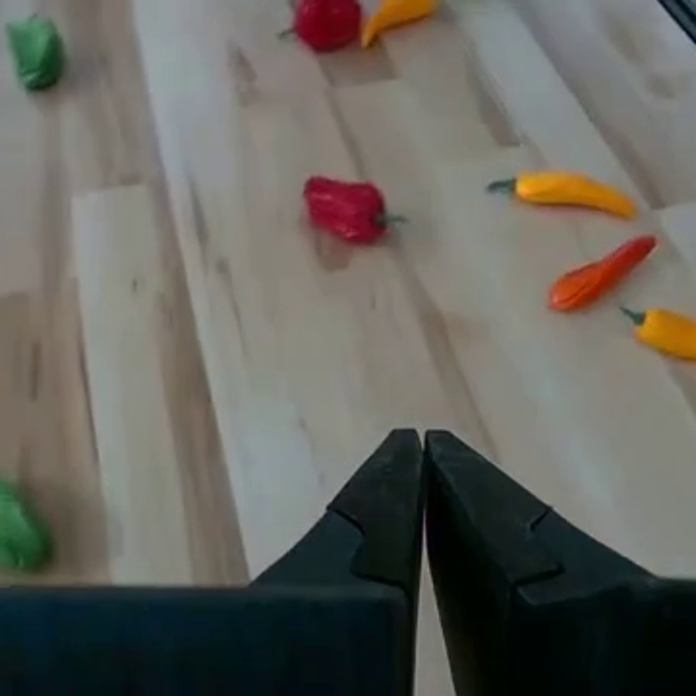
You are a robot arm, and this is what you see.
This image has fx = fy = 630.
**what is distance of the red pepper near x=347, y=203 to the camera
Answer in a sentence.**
Seen from the camera, the red pepper near x=347, y=203 lies at a depth of 0.270 meters.

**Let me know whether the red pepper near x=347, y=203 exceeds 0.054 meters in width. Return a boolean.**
False

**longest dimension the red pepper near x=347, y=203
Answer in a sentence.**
Taking its longest dimension, the red pepper near x=347, y=203 measures about 0.043 meters.

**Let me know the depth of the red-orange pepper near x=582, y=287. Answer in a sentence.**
Relative to the camera, the red-orange pepper near x=582, y=287 sits at a depth of 0.265 meters.

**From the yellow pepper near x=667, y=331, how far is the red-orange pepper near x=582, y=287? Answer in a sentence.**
A straight line from the yellow pepper near x=667, y=331 to the red-orange pepper near x=582, y=287 would be 0.038 meters long.

